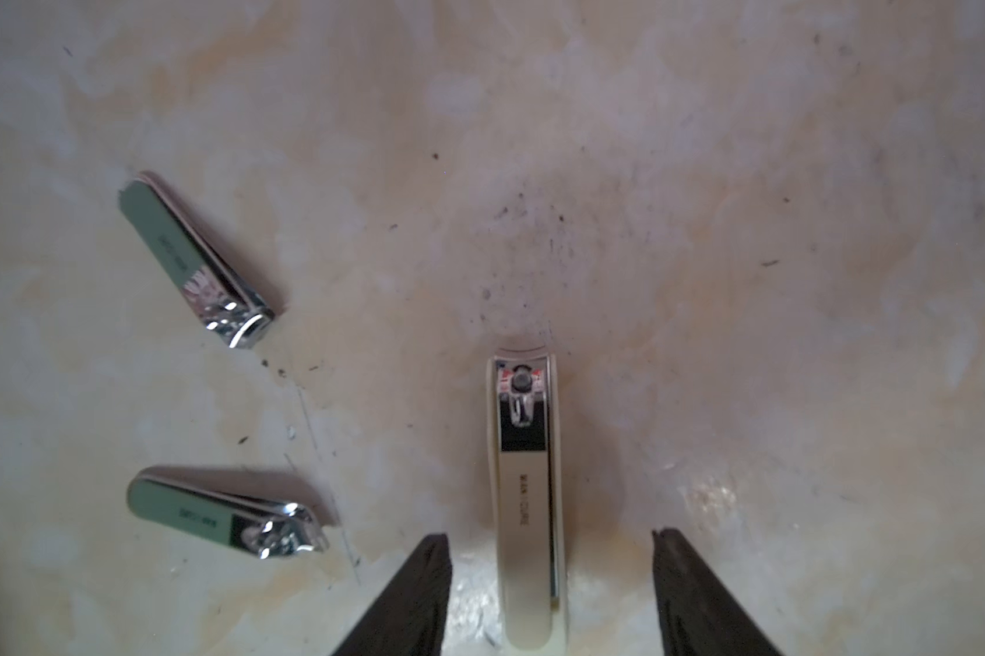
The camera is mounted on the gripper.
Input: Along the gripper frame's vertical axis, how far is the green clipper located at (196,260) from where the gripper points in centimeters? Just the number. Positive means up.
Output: 5.8
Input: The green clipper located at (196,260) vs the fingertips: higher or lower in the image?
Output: higher
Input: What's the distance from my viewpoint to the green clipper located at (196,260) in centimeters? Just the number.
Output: 11.2
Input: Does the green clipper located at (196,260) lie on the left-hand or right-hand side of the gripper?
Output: left
